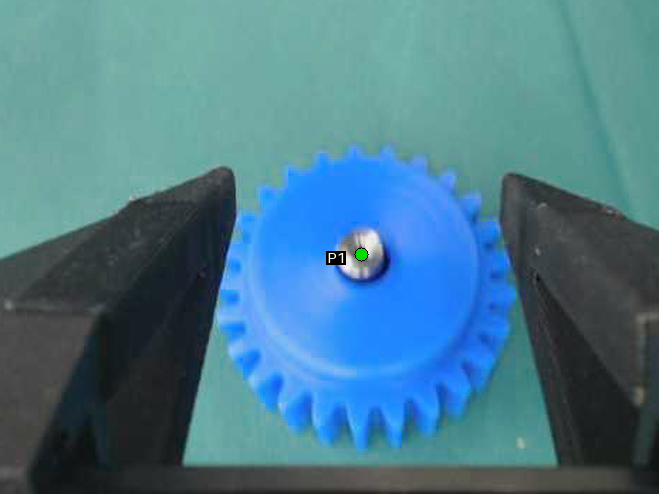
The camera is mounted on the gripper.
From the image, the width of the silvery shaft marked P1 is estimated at 12 millimetres.
